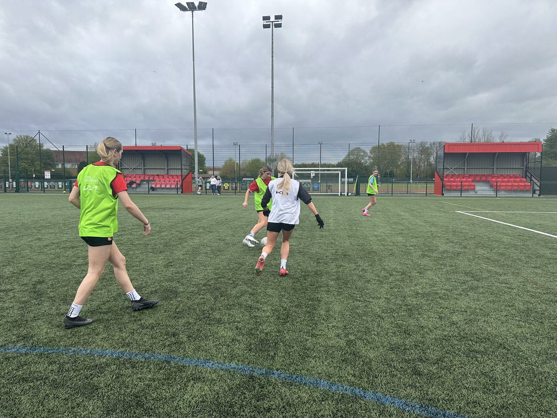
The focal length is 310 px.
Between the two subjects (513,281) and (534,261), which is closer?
(513,281)

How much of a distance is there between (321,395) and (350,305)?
5.23 feet

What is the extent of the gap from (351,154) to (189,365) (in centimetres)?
3539

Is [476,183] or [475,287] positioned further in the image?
[476,183]

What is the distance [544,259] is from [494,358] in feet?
13.8

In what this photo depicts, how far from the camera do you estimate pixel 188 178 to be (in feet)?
106

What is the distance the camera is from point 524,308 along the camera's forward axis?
3447 millimetres

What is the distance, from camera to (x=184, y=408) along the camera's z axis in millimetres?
1959

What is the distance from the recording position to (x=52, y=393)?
6.79 ft

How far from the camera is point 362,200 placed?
71.9 feet

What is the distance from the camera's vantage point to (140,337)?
2.83 meters

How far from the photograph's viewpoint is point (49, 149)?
36656mm

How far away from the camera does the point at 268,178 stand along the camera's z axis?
22.8 feet

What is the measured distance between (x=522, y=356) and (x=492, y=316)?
79cm

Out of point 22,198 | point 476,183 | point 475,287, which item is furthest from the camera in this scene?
point 476,183

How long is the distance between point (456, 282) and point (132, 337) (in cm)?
408

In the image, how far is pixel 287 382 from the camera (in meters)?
2.20

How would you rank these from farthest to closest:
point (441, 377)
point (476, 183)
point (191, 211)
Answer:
1. point (476, 183)
2. point (191, 211)
3. point (441, 377)

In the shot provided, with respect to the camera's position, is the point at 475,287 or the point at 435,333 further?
the point at 475,287

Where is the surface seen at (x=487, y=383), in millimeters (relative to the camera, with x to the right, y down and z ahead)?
(1472, 1230, 2203)

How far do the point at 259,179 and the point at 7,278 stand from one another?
4.62 metres

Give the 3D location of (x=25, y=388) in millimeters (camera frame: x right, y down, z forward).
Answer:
(-1716, 1218, 2119)

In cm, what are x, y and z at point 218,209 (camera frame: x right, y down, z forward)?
(-279, 3, 1460)
